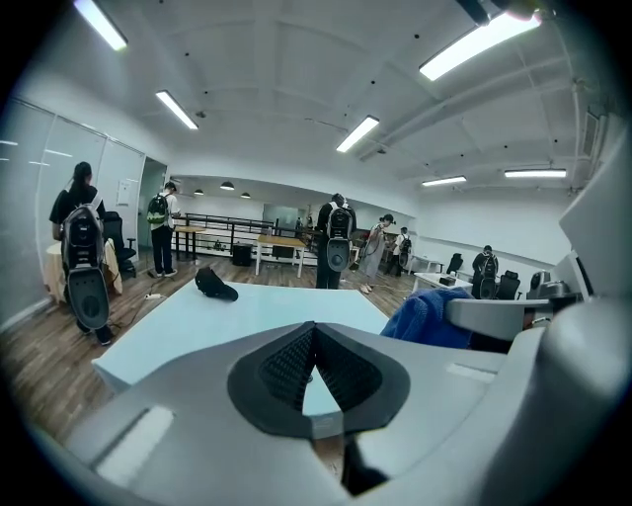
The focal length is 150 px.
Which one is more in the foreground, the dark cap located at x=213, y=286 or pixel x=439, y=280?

The dark cap located at x=213, y=286.

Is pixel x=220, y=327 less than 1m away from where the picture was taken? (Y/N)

Y.

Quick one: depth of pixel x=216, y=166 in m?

About 3.04m.

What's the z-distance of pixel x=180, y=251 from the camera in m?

About 3.23m.

